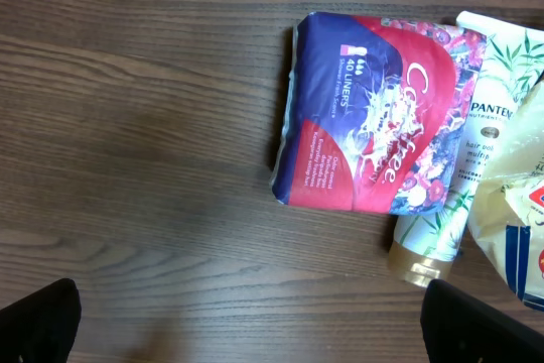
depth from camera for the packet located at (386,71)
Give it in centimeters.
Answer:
Approx. 20.8 centimeters.
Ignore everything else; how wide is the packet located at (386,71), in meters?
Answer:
Approx. 0.119 meters.
